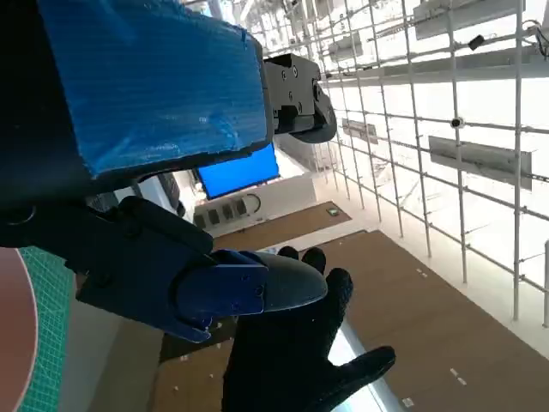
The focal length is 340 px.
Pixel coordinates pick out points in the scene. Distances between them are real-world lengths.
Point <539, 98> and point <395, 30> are 1.544 meters apart.
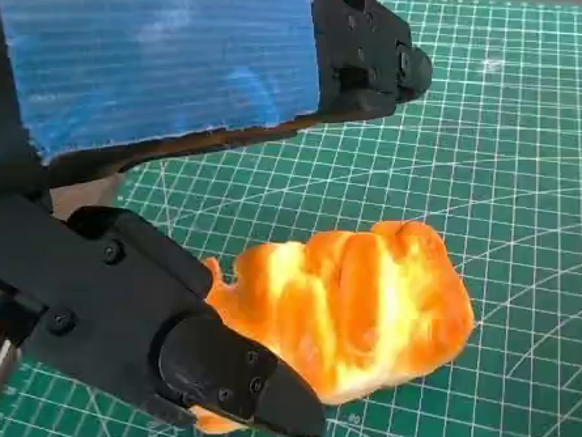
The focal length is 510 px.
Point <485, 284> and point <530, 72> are 0.134 meters apart.
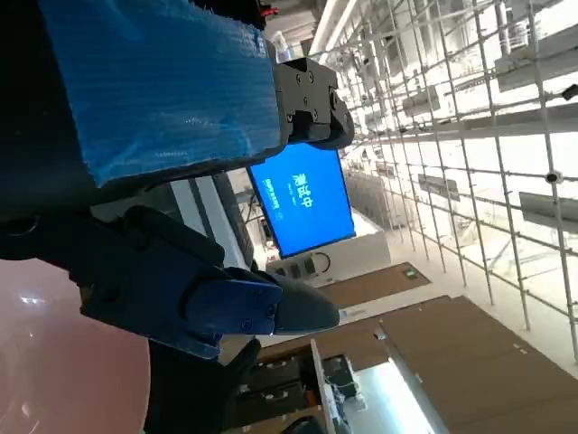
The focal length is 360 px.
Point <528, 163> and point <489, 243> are 1.121 meters apart.
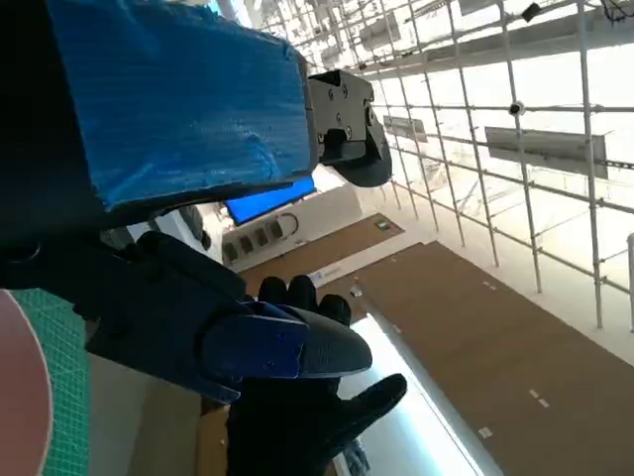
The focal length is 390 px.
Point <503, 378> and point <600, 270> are 1.277 meters apart.
